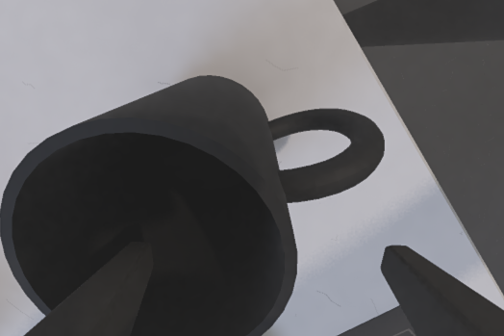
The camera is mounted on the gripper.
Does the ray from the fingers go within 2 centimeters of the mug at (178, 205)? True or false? false
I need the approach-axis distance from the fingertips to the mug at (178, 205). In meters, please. 0.064 meters
